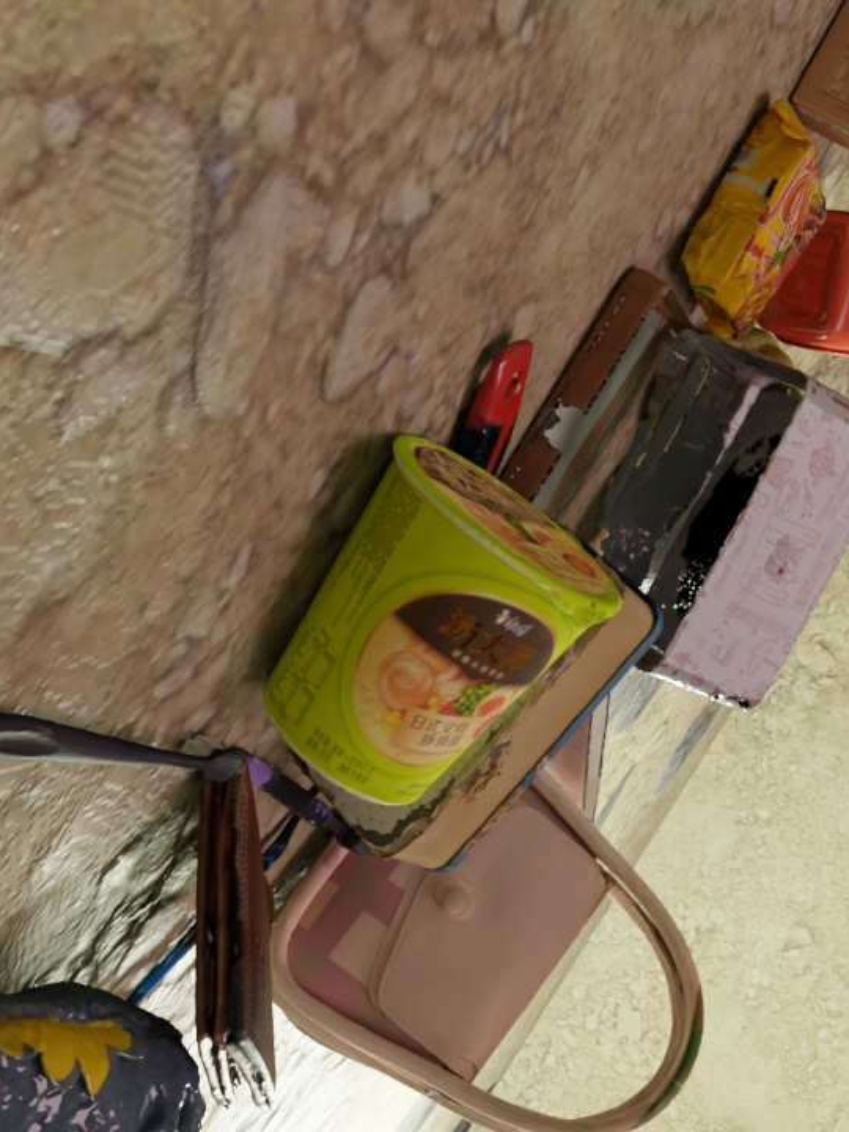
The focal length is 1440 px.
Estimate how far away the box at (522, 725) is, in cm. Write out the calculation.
Edge pixels: (321, 796), (654, 622)
Actual size ~ 17.5 cm
Apparent size = sqrt((654 - 321)**2 + (796 - 622)**2) = 376 px
Depth = focal length * actual size / apparent size = 1440 * 17.5 / 376 = 67.0 cm
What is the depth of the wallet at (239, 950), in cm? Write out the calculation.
Edge pixels: (227, 752), (227, 1104)
Actual size ~ 14.8 cm
Apparent size = 1104 - 752 = 352 px
Depth = focal length * actual size / apparent size = 1440 * 14.8 / 352 = 60.5 cm
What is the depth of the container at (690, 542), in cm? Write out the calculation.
Edge pixels: (760, 468), (650, 599)
Actual size ~ 11.0 cm
Apparent size = sqrt((760 - 650)**2 + (599 - 468)**2) = 171 px
Depth = focal length * actual size / apparent size = 1440 * 11.0 / 171 = 92.6 cm
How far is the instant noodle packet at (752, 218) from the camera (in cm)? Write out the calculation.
Edge pixels: (810, 135), (703, 310)
Actual size ~ 11.3 cm
Apparent size = sqrt((810 - 703)**2 + (310 - 135)**2) = 205 px
Depth = focal length * actual size / apparent size = 1440 * 11.3 / 205 = 79.4 cm
